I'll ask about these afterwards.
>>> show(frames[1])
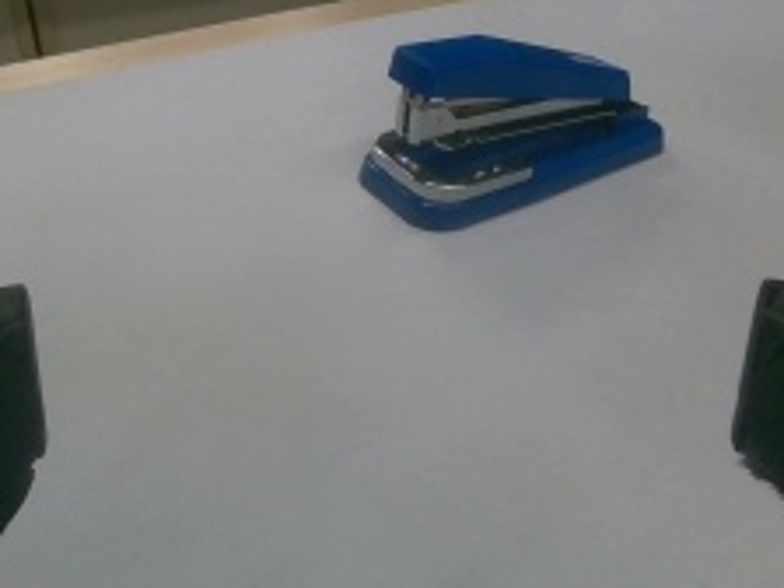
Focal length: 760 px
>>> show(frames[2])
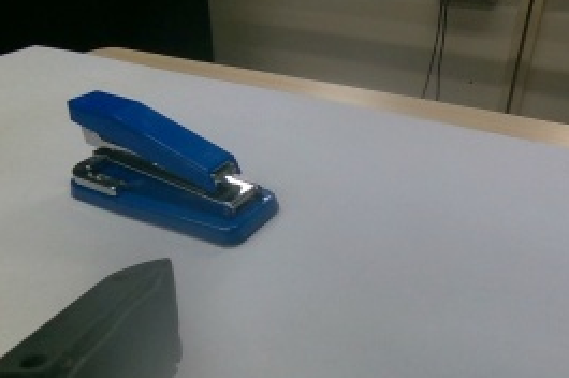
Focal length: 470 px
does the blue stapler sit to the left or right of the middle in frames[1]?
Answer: right
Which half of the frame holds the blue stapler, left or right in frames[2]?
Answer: left
